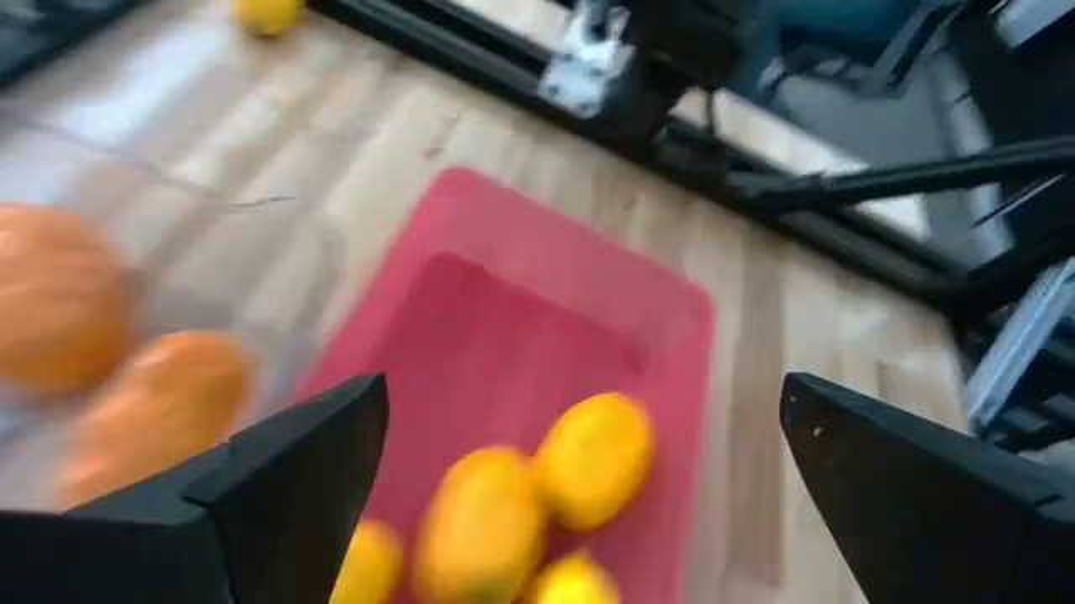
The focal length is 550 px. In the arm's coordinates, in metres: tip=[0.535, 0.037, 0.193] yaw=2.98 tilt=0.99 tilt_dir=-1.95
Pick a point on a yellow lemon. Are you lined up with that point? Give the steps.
Yellow lemon: at (573, 577)
Going straight down, the gripper lands at: (452, 547)
Offset right in the image ≈ 0.059 m
Offset up in the image ≈ -0.009 m
Image right, in the arm's axes = (cos(yaw), sin(yaw)) = (cos(2.98), sin(2.98)) = (-0.987, 0.161)
Image up, in the arm's axes = (-sin(yaw), cos(yaw)) = (-0.161, -0.987)
Move = offset right * image right + offset up * image up = 0.059 * (-0.987, 0.161) + (-0.009) * (-0.161, -0.987) = (-0.057, 0.018) m
Goal = tip + move = (0.535, 0.037) + (-0.057, 0.018) = (0.478, 0.055) m
Length of the move = sqrt((-0.057)^2 + 0.018^2) = 0.060 m
Lined up (within 0.02 m)? 0.060 >= 0.02, so no
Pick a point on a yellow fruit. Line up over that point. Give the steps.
Yellow fruit: at (595, 452)
Going straight down, the gripper lands at: (452, 547)
Offset right in the image ≈ 0.068 m
Offset up in the image ≈ 0.049 m
Image right, in the arm's axes = (cos(yaw), sin(yaw)) = (cos(2.98), sin(2.98)) = (-0.987, 0.161)
Image up, in the arm's axes = (-sin(yaw), cos(yaw)) = (-0.161, -0.987)
Move = offset right * image right + offset up * image up = 0.068 * (-0.987, 0.161) + 0.049 * (-0.161, -0.987) = (-0.075, -0.037) m
Goal = tip + move = (0.535, 0.037) + (-0.075, -0.037) = (0.460, 0.000) m
Length of the move = sqrt((-0.075)^2 + (-0.037)^2) = 0.084 m
Lined up before the move (within 0.02 m)? 0.084 >= 0.02, so no
